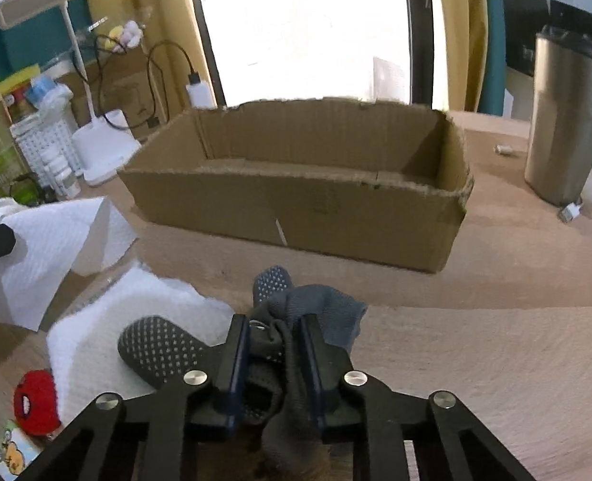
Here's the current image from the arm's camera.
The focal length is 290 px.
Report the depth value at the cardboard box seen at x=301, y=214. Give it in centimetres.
17.6 cm
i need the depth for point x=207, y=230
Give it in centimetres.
23.4 cm
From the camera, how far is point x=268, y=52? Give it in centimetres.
187.0 cm
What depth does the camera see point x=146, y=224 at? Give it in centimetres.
26.0 cm
